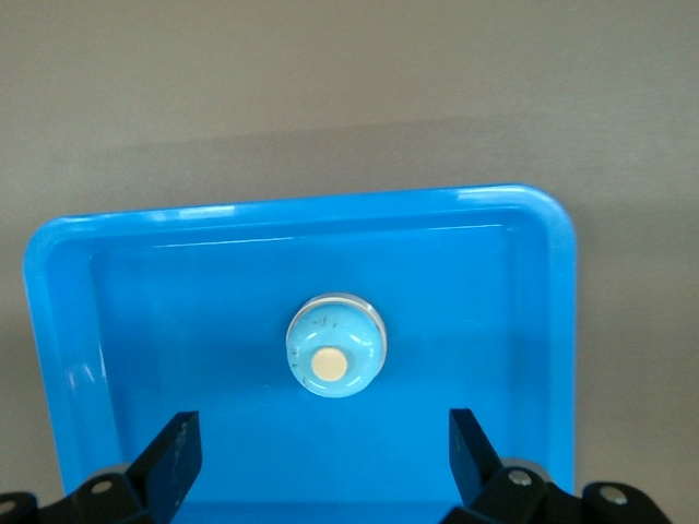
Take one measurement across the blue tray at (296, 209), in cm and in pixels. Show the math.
Real size ≈ 33.1 cm
Opposite edges: (44, 384), (574, 346)
Size in the image = √((574 - 44)² + (384 - 346)²) = 531 px
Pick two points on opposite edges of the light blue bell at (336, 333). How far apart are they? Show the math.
Real size ≈ 6.2 cm
Opposite edges: (336, 294), (336, 397)
Size in the image = 397 - 294 = 103 px
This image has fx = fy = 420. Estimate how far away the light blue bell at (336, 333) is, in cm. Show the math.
Distance from the camera = focal length × real size / size in the image = 420 × 6.2 / 103 = 25.3 cm
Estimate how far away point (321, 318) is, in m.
0.245
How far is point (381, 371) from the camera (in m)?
0.280
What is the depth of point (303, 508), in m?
0.303
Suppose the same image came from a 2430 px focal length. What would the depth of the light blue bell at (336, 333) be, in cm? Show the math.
Distance from the camera = focal length × real size / size in the image = 2430 × 6.2 / 103 = 146.3 cm
